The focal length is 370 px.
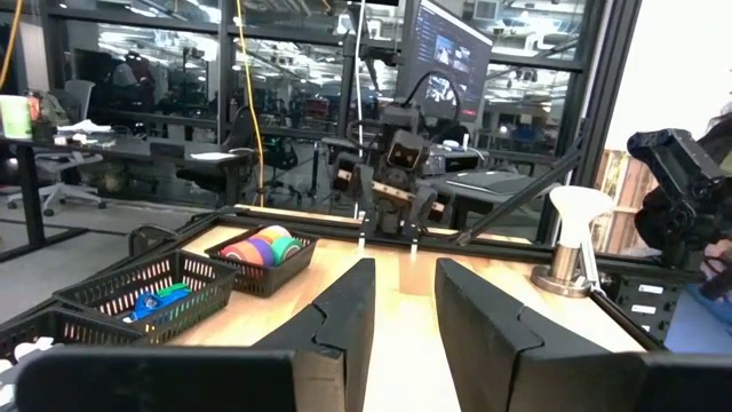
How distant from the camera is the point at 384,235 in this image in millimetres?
762

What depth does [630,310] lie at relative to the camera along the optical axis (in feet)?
2.436

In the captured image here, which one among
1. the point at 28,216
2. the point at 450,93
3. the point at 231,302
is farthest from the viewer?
the point at 28,216

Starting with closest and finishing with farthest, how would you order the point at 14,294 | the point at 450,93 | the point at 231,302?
1. the point at 231,302
2. the point at 450,93
3. the point at 14,294

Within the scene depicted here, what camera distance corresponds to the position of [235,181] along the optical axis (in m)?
2.262

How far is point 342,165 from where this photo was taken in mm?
571

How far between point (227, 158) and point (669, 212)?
200.5 centimetres

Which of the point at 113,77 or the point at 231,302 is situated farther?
the point at 113,77

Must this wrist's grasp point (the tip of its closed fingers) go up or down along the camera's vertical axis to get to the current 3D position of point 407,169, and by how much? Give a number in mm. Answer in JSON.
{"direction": "up", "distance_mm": 81}

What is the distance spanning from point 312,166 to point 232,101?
892 millimetres

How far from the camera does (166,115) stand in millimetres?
3428

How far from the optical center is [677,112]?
267.7 cm

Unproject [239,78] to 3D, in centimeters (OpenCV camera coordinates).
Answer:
(-113.6, -115.0, 322.5)

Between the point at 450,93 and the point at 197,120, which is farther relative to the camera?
the point at 197,120

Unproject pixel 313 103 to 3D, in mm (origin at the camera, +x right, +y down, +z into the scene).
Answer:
(-510, -975, 3397)

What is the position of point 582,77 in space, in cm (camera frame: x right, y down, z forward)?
(186.5, -116.0, 321.0)

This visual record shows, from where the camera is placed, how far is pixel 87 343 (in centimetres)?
33.8

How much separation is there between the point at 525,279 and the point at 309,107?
120.23 inches

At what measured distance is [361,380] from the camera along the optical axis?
79mm

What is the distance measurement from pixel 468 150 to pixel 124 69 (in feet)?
11.132

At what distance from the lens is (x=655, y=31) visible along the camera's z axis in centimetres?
260.7

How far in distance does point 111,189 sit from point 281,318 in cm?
383.4

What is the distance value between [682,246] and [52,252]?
3.168 metres

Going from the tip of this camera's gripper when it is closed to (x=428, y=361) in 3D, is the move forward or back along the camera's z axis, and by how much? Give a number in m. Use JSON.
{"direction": "forward", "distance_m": 0.304}

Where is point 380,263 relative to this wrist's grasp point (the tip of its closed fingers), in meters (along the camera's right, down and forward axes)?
(0.009, 0.078, 0.562)

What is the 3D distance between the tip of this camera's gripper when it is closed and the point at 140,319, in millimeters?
345

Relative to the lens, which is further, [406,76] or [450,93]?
[450,93]
